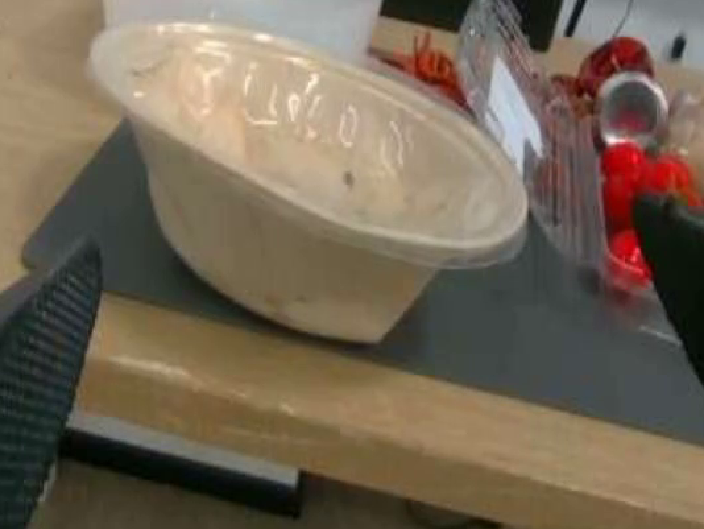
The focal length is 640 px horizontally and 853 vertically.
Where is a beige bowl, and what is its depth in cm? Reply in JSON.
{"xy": [355, 158], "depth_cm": 31.9}
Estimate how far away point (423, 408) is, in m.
0.251
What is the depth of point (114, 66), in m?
0.279
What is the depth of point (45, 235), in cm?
28.9
